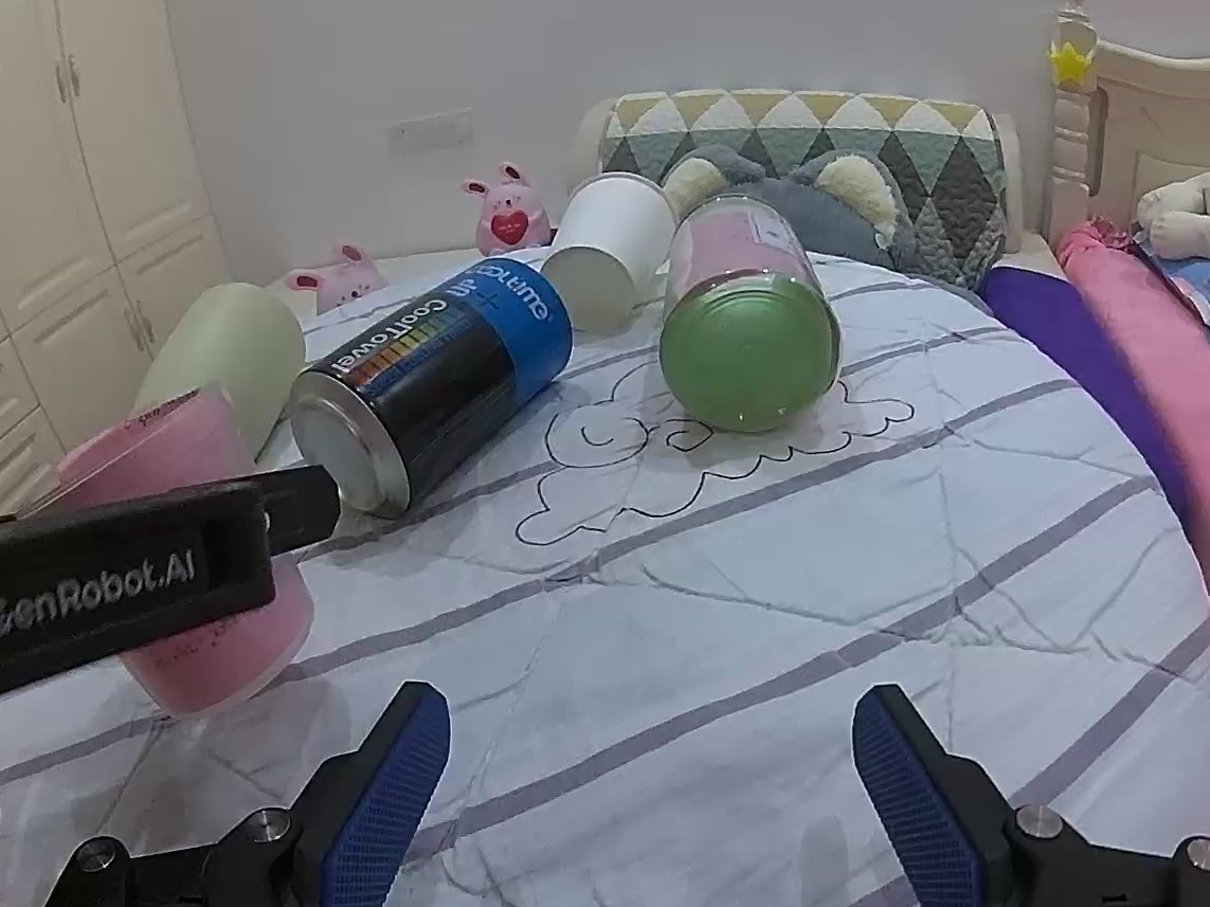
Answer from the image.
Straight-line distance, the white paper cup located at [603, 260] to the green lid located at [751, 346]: 0.12 m.
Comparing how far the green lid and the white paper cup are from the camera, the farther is the white paper cup.
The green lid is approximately 0.06 m in width.
